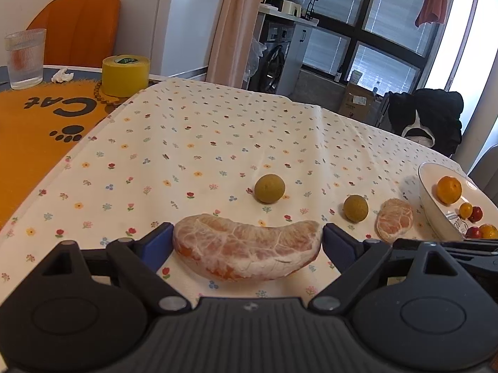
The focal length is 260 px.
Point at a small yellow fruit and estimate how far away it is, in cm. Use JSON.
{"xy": [271, 187], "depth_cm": 23.0}
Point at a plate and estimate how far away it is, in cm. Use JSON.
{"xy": [449, 227], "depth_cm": 21.5}
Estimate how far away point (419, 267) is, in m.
0.065
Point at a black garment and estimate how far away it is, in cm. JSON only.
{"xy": [439, 109], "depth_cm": 99.7}
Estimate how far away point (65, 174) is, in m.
0.192
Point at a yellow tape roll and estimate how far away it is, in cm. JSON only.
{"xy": [124, 73], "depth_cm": 33.9}
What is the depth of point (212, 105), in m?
0.392
